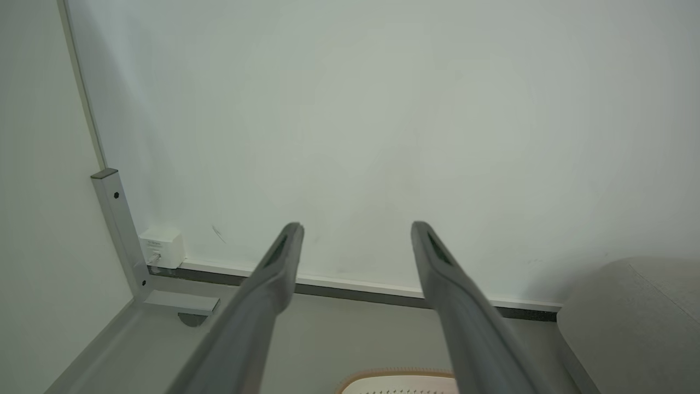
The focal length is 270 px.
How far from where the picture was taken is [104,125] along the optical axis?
0.591 metres

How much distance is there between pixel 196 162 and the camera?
2.053 feet

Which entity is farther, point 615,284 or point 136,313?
point 136,313

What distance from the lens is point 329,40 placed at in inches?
19.65

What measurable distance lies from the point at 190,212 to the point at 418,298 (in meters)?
0.673

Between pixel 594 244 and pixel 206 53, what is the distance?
3.349 feet

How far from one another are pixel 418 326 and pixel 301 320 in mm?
324

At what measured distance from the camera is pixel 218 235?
2.357 feet

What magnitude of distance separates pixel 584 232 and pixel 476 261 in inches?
10.96

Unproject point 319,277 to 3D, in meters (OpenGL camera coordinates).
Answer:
(-0.084, -0.199, -0.770)

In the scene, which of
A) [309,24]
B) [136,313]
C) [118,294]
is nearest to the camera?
[309,24]

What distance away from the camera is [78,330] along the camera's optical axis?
18.59 inches

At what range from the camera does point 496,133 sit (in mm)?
561

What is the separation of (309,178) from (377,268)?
0.316 meters

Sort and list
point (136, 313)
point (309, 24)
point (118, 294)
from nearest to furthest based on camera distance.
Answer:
point (309, 24) < point (118, 294) < point (136, 313)

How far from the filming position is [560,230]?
0.661 metres

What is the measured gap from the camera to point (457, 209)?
65.0cm

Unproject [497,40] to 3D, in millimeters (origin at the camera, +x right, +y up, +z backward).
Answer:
(277, 313, -483)

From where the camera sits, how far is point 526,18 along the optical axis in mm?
464

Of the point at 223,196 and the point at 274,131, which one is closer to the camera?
the point at 274,131

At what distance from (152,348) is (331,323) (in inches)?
16.67

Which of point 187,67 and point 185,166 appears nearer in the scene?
point 187,67

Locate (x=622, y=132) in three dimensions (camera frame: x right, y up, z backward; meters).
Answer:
(0.589, 0.164, -0.544)
